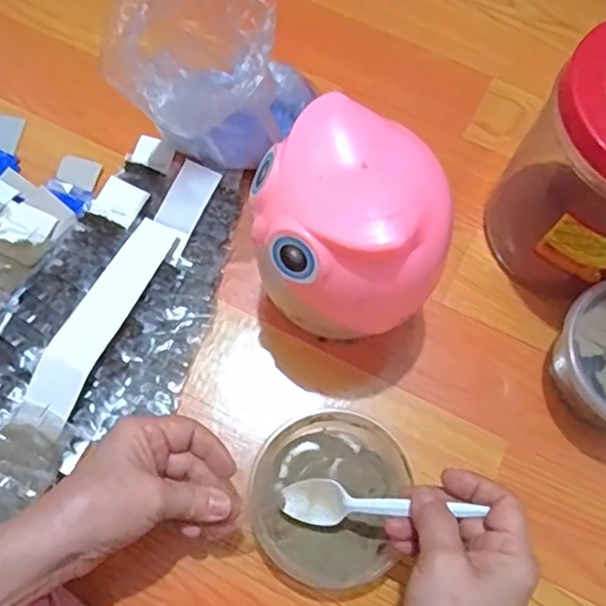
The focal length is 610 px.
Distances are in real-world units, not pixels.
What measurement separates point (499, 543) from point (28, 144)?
20.60 inches

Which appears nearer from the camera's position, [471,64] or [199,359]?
[199,359]

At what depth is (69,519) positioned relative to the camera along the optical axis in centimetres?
32.7

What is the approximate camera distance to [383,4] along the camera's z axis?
0.596 m

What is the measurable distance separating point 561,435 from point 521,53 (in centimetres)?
37.2

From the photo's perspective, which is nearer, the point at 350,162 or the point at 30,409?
the point at 350,162

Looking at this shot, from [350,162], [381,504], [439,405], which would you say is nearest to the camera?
[350,162]

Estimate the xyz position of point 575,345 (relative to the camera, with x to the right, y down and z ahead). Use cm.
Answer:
(19.3, 3.0, 43.0)

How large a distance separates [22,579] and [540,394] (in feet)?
1.249

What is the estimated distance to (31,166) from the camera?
56.9cm

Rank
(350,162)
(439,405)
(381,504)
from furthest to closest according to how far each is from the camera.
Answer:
(439,405) → (381,504) → (350,162)

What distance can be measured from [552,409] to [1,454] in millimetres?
415

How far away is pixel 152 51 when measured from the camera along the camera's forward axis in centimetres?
44.5

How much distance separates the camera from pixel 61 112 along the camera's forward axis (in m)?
0.562

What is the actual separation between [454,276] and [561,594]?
0.823 feet

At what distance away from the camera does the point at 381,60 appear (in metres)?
0.576

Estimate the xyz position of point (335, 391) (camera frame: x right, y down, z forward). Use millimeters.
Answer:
(26, 70, 476)

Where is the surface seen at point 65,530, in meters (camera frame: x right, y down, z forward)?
(-0.128, 0.122, 0.326)

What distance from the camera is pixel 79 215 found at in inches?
19.59

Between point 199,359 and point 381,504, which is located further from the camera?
point 199,359

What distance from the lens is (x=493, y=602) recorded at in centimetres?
31.2

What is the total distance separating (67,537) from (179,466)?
0.082 m

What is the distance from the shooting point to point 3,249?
47.4 centimetres
